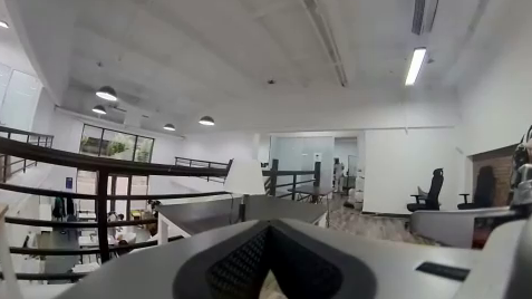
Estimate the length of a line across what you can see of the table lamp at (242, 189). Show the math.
Actual size ≈ 19.1 cm
Edges: (224, 189), (264, 189)
Size in pixels = 264 − 224 = 40 px
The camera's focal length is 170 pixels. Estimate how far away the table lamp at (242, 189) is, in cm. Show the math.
Distance from the camera = focal length × actual size / size in pixels = 170 × 19.1 / 40 = 81.2 cm
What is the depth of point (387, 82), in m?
3.664
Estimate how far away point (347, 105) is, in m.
4.182
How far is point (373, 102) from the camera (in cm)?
381.7
